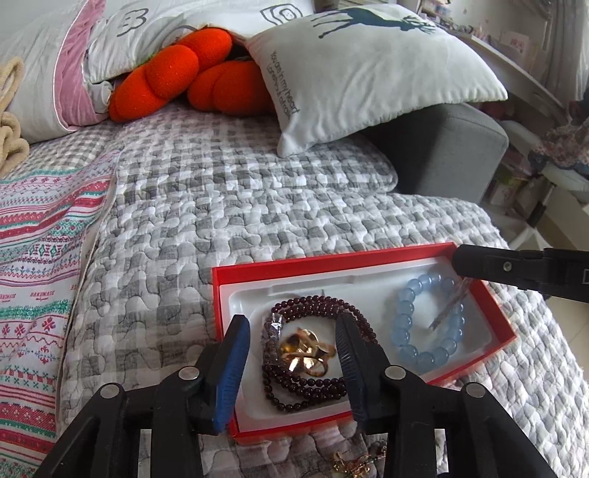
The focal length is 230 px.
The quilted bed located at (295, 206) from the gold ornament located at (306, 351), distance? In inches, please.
7.2 inches.
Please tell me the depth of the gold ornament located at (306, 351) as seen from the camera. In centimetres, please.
13.8 centimetres.
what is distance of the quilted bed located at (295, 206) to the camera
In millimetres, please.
291 millimetres.
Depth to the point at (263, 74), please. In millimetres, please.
415 millimetres.
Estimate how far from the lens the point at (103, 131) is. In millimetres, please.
537 millimetres.
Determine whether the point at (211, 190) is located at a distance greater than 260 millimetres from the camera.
Yes.
